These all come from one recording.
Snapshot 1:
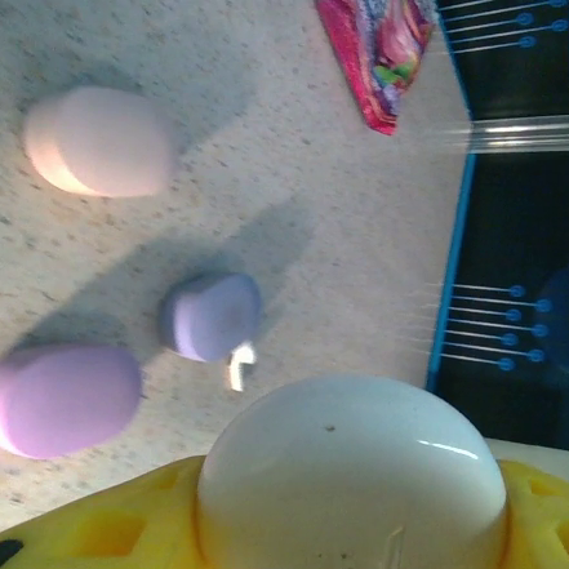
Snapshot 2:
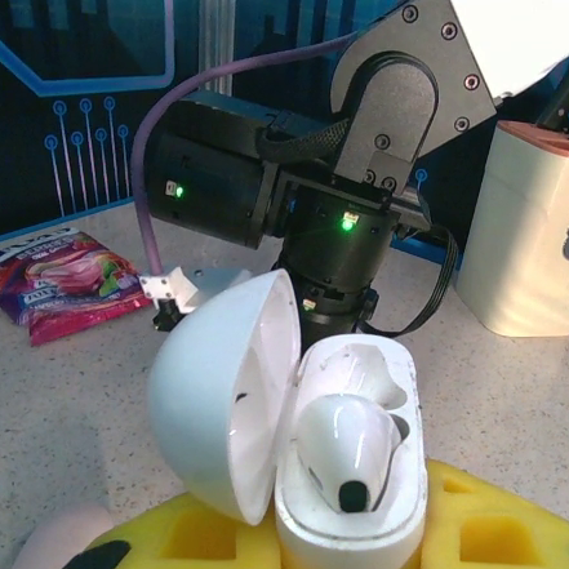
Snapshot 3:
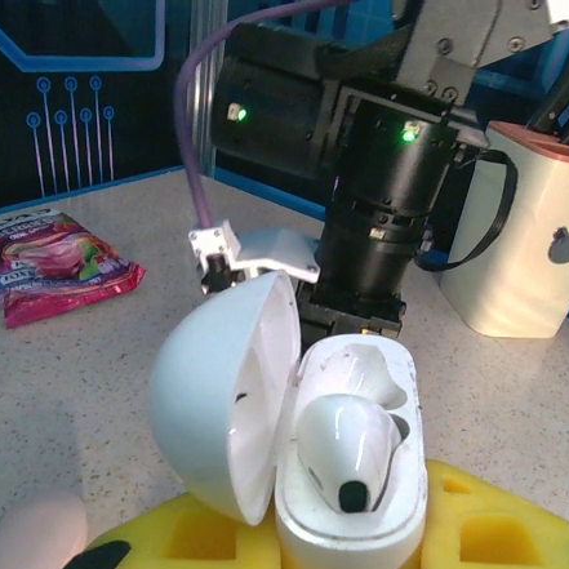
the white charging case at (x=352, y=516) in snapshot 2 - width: 42 millimeters.
